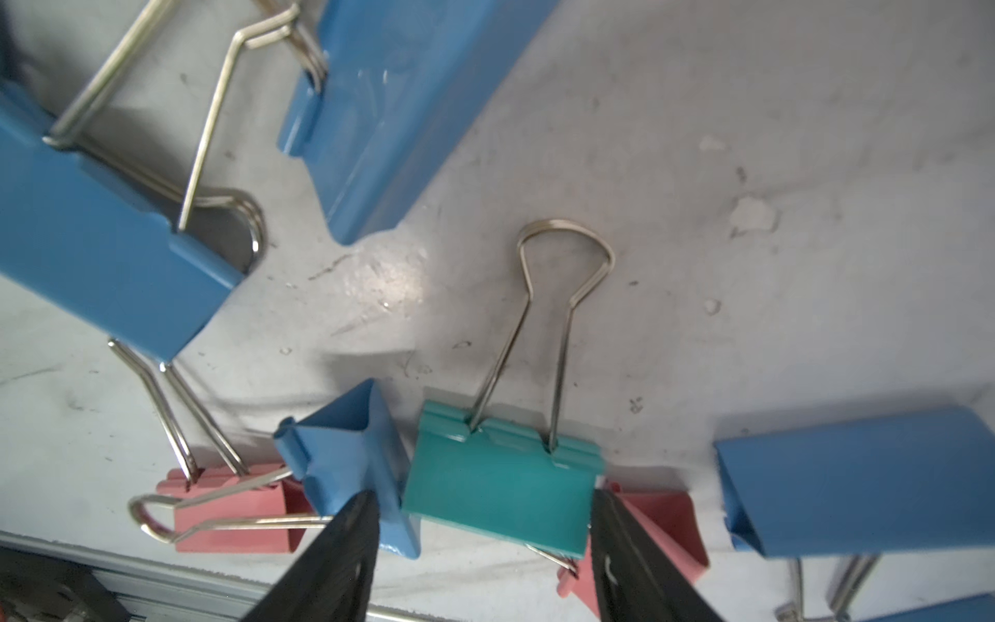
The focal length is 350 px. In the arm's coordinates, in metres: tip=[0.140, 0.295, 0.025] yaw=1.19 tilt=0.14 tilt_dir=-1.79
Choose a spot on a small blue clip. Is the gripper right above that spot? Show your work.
Small blue clip: at (356, 458)
Spot straight below the gripper: (487, 510)
Offset right in the image: about -0.031 m
Offset up in the image: about 0.021 m
Image right, in the arm's axes = (cos(yaw), sin(yaw)) = (cos(1.19), sin(1.19)) = (0.372, 0.928)
Image up, in the arm's axes = (-sin(yaw), cos(yaw)) = (-0.928, 0.372)
Move = offset right * image right + offset up * image up = -0.031 * (0.372, 0.928) + 0.021 * (-0.928, 0.372) = (-0.031, -0.021) m
New position = tip + move = (0.140, 0.295) + (-0.031, -0.021) = (0.109, 0.274) m
Distance to move = sqrt((-0.031)^2 + (-0.021)^2) = 0.037 m
Lined up (within 0.02 m)? 0.037 >= 0.02, so no
